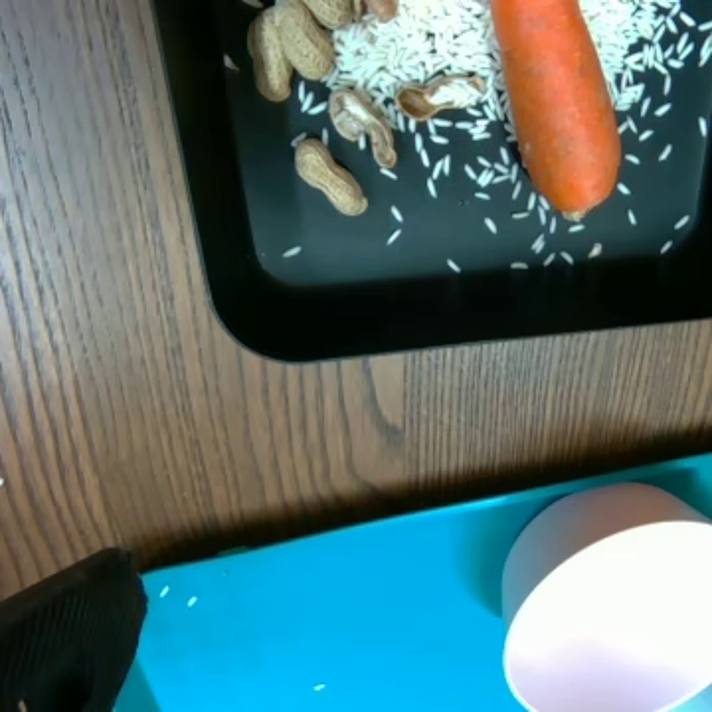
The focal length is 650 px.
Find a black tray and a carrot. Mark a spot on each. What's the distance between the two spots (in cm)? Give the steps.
Black tray: at (370, 297), depth ≈ 22.9 cm
Carrot: at (558, 91), depth ≈ 18.7 cm
Gap across the image ≈ 8.2 cm
Depth gap = 22.9 - 18.7 = 4.2 cm
Total distance = √(gap across the image² + depth gap²) = √(8.2² + 4.2²) = 9.2 cm
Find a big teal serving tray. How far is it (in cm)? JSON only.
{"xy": [339, 620], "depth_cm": 30.1}
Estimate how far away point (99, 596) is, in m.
0.08
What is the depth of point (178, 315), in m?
0.23
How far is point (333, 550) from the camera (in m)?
0.28
